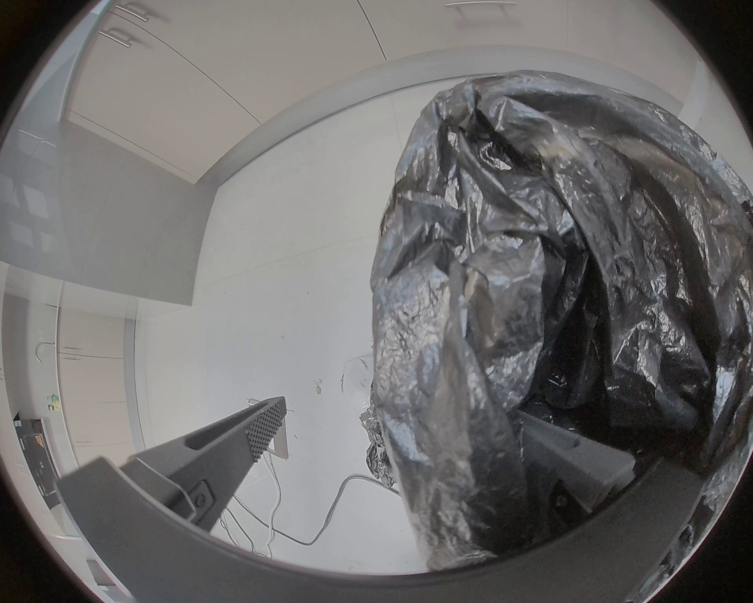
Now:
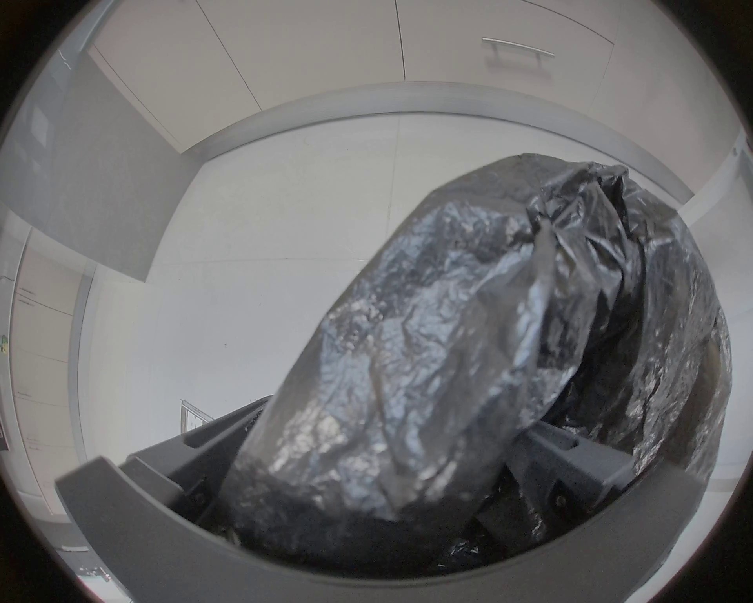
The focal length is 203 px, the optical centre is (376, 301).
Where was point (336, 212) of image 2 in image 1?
[358, 195]
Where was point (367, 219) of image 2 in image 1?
[388, 194]
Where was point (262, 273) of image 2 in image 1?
[304, 264]
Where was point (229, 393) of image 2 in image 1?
[293, 379]
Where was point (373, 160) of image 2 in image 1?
[378, 141]
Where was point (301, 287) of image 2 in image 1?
[342, 267]
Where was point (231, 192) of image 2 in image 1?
[254, 204]
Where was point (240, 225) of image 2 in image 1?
[271, 230]
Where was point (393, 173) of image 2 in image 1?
[401, 148]
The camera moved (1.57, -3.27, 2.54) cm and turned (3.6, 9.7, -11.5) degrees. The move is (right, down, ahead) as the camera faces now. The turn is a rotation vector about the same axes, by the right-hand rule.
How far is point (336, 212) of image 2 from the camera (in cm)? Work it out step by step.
In image 1: (358, 195)
Lens distortion: too large to triangulate
Estimated depth: about 35.7 cm
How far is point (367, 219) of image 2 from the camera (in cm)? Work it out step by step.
In image 1: (388, 194)
Lens distortion: too large to triangulate
Estimated depth: about 34.2 cm
